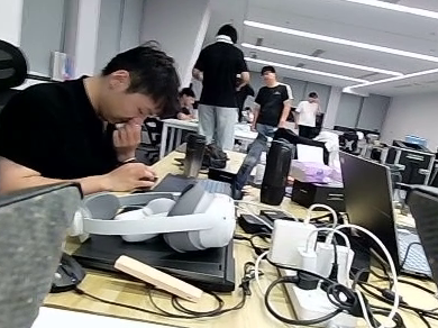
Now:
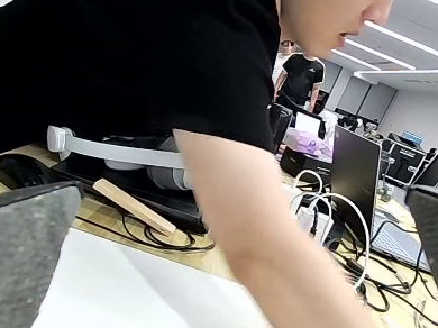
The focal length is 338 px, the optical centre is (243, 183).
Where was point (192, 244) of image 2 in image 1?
[221, 306]
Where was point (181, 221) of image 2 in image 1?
[206, 284]
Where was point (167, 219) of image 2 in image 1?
[192, 284]
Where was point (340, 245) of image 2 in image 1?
[371, 274]
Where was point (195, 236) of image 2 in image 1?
[223, 296]
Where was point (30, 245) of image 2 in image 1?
on the gripper
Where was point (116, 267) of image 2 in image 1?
out of view
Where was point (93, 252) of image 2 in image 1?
out of view
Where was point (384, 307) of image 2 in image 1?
out of view
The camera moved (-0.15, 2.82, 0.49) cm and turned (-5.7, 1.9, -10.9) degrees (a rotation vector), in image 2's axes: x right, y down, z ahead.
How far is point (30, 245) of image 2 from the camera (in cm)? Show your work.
Match in image 1: it moves with the camera, so can't triangulate
Estimated depth ≈ 7.0 cm
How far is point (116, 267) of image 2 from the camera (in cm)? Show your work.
Match in image 1: out of view, so can't triangulate
Estimated depth ≈ 38.9 cm
